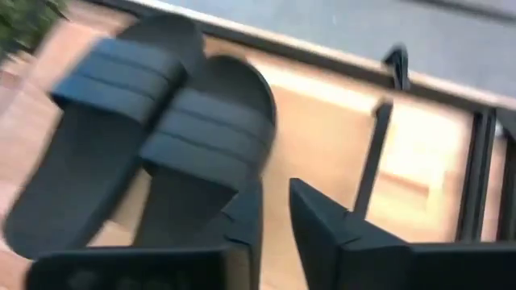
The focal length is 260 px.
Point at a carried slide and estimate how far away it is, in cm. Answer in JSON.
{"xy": [114, 95], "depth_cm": 25.1}
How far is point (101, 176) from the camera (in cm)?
24.3
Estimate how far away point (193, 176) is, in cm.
23.4
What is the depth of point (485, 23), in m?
1.349
